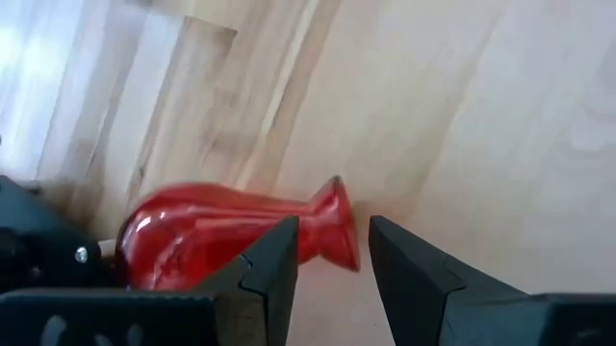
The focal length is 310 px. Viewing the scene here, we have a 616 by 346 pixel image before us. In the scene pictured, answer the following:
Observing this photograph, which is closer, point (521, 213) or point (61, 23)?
point (521, 213)

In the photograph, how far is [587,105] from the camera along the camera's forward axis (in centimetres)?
12.8

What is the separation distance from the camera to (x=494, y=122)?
140 mm

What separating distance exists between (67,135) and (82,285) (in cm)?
12.1

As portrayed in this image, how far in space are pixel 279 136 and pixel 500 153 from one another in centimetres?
11.1

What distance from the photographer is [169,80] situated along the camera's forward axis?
207mm

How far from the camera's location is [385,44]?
15.8 cm

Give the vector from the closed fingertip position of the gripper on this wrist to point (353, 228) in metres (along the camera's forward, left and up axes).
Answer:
(0.051, -0.012, -0.008)

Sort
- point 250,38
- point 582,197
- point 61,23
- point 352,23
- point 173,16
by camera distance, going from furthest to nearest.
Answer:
point 61,23 > point 173,16 > point 250,38 > point 352,23 > point 582,197

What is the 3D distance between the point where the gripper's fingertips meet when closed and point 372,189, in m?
0.056

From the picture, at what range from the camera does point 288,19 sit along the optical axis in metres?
0.177

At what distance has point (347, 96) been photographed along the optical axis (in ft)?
0.539

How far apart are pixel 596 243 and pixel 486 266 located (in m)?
0.042

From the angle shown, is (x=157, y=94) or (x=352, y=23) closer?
(x=352, y=23)

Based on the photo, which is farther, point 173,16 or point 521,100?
point 173,16

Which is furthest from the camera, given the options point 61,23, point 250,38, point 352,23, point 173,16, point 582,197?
point 61,23

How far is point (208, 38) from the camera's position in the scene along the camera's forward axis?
0.643ft

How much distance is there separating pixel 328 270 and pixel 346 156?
0.062 m

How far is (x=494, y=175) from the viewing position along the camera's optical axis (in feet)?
0.460

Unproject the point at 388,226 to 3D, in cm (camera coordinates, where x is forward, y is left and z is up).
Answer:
(9.4, -2.4, -1.5)

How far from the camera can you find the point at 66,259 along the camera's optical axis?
200mm

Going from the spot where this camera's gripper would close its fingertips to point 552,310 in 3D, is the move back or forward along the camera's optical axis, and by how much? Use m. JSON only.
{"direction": "back", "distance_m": 0.073}

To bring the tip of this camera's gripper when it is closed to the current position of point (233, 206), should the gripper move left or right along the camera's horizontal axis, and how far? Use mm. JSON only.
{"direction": "left", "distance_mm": 46}

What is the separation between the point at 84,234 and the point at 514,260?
0.818 ft

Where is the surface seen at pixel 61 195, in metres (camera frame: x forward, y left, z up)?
(0.244, 0.197, -0.016)

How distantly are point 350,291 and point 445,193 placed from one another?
6.9 centimetres

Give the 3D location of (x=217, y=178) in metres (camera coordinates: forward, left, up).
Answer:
(0.193, 0.058, -0.002)
